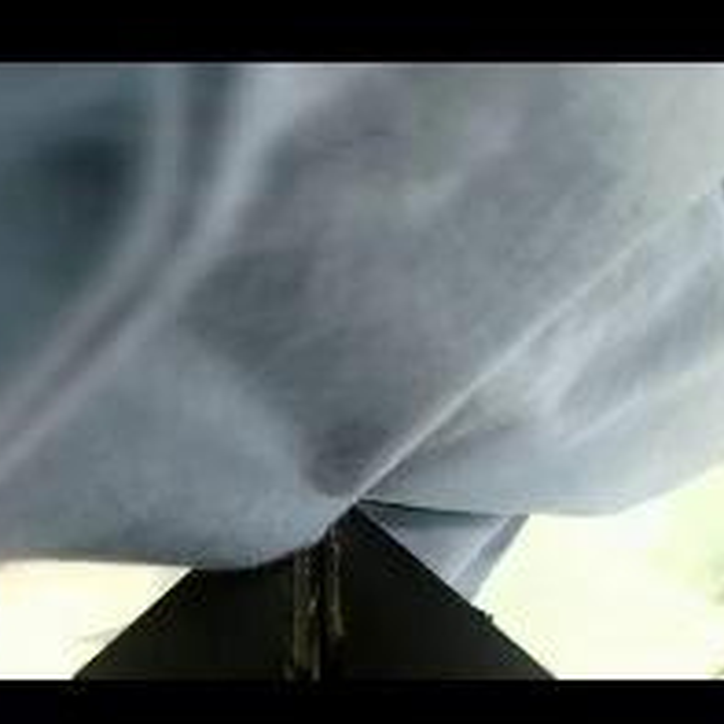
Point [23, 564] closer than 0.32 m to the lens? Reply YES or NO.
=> YES
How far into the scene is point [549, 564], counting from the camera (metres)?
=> 0.275 m or so.
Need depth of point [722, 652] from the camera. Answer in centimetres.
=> Point [722, 652] sits about 43.0 cm away.
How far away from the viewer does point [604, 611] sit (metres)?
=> The camera is 0.318 m from point [604, 611].
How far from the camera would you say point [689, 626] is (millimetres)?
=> I'd say 383 mm.
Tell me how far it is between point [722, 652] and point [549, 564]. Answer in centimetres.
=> I get 20.8 cm.
